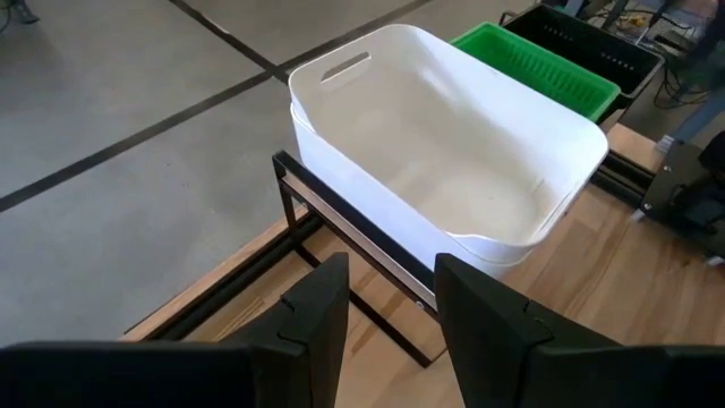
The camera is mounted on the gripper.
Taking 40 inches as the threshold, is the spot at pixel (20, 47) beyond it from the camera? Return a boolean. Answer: true
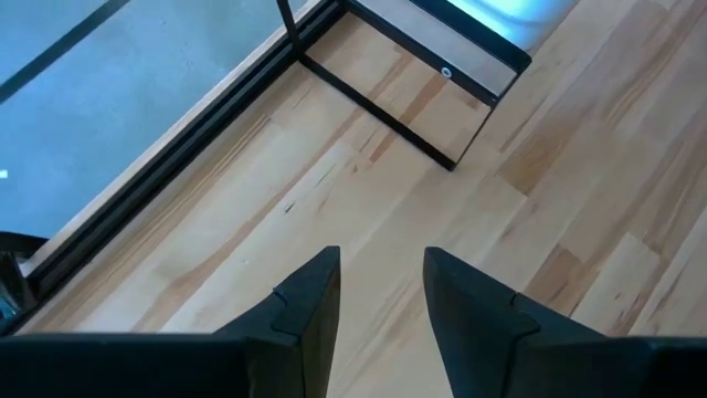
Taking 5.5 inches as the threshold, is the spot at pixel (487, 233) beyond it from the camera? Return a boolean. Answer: true
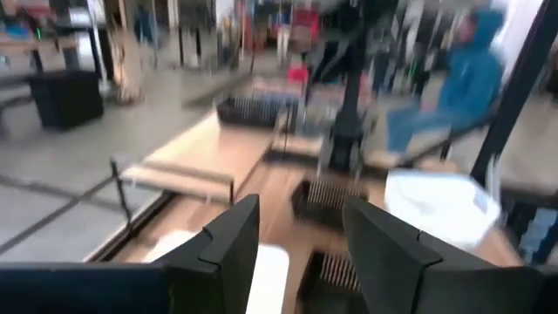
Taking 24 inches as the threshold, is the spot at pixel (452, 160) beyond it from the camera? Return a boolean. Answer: true
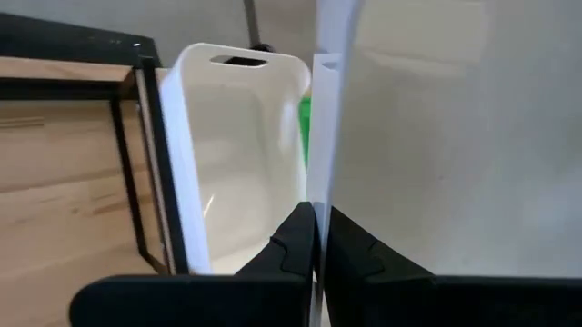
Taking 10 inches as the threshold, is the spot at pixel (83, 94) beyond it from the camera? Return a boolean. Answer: true
